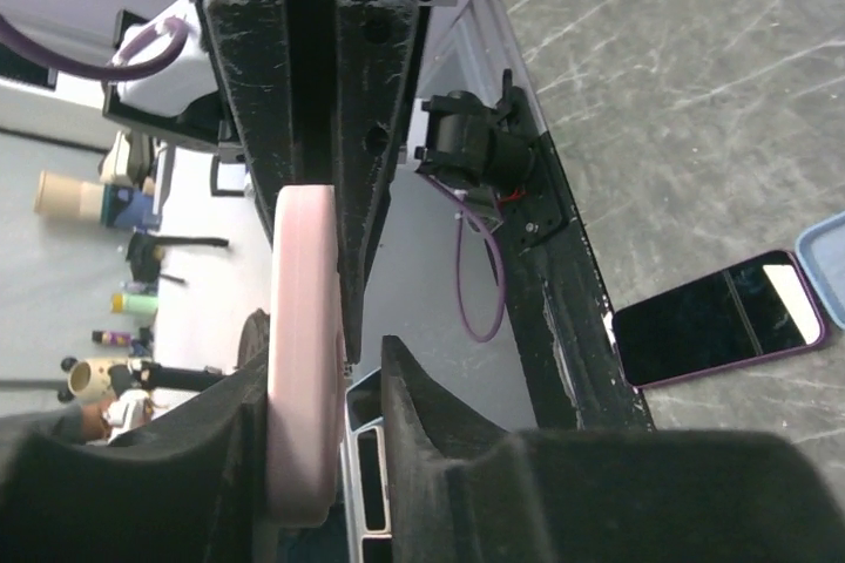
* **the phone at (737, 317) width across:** 6.9 centimetres
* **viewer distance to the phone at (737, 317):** 37.0 centimetres
